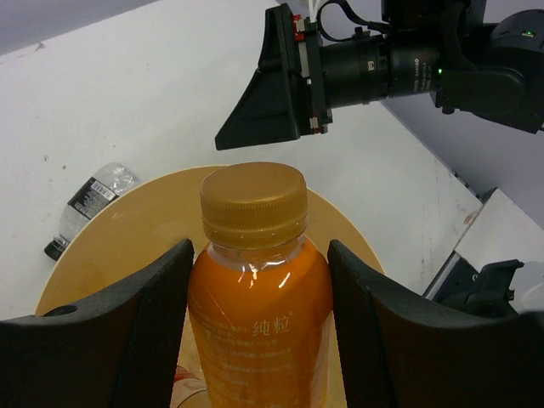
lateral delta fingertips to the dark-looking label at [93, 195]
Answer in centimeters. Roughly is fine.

Best guess: 21 centimeters to the left.

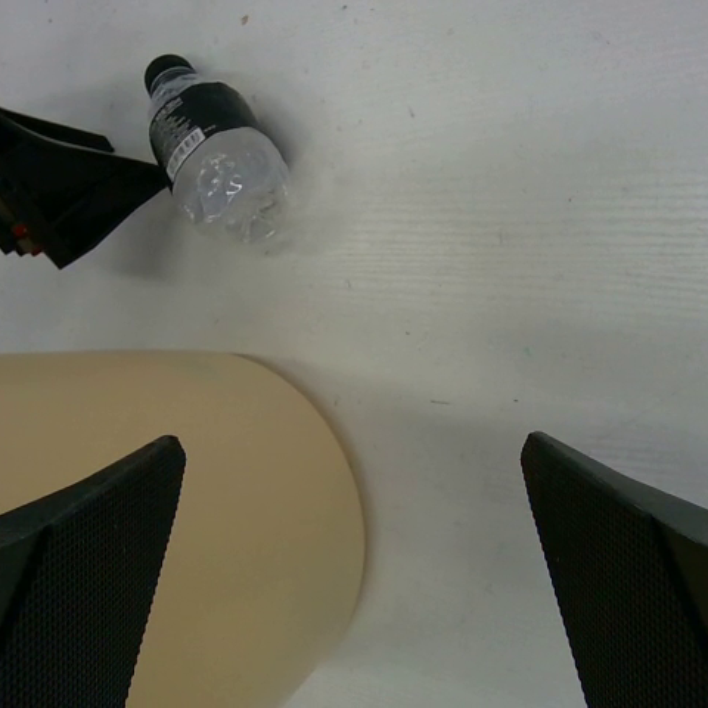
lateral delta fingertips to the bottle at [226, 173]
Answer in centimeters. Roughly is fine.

Best guess: 6 centimeters to the left.

